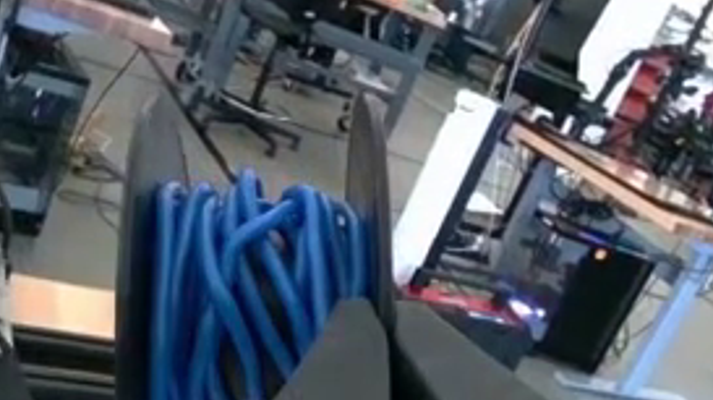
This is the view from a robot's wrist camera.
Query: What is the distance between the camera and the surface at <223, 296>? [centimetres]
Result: I'd estimate 11.8 centimetres.
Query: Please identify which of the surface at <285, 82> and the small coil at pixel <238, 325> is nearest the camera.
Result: The small coil at pixel <238, 325>, I think.
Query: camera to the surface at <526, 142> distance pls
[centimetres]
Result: Depth: 365.0 centimetres.
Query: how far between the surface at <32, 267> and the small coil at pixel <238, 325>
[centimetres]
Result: Around 256.1 centimetres, point to point.
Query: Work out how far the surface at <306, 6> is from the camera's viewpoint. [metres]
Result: Depth: 4.864 metres.
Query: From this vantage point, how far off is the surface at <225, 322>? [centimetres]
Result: Estimated at 11.8 centimetres.
